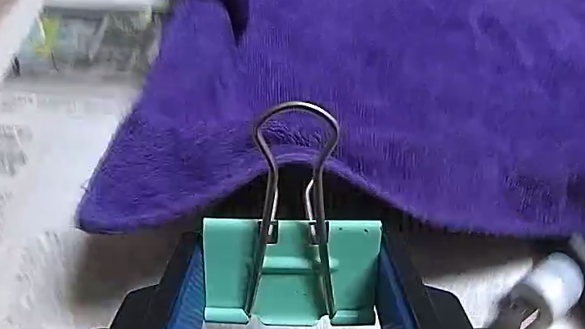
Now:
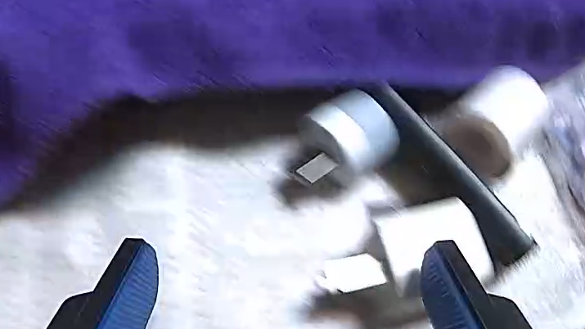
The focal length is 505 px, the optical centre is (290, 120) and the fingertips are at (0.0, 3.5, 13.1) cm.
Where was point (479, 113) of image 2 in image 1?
out of view
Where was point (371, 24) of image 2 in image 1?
[563, 187]
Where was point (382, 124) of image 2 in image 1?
[575, 280]
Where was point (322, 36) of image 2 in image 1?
[527, 191]
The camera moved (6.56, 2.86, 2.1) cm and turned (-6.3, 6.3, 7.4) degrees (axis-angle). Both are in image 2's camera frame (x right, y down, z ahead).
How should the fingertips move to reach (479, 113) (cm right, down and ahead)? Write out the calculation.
In image 1: out of view, so can't triangulate
Depth by eye ≈ 15.3 cm
Right of the camera ≈ 6.1 cm
Down from the camera ≈ -0.2 cm
From the fingertips = (right, down, depth) − fingertips = (6.1, -0.2, 15.3) − (0.0, 3.5, 13.1) = (6.1, -3.7, 2.2) cm
Is that point where the fingertips would close? no
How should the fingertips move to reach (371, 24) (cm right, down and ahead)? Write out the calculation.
In image 1: (563, 187)
Lens distortion: too large to triangulate
Depth by eye ≈ 15.8 cm
Right of the camera = (x − centre x) × depth ÷ focal length = (371 − 290) × 15.8 ÷ 505 = 2.5 cm
Down from the camera = (y − centre y) × depth ÷ focal length = (24 − 120) × 15.8 ÷ 505 = -3.0 cm
From the fingertips = (right, down, depth) − fingertips = (2.5, -3.0, 15.8) − (0.0, 3.5, 13.1) = (2.5, -6.5, 2.7) cm
Is that point where the fingertips would close? no
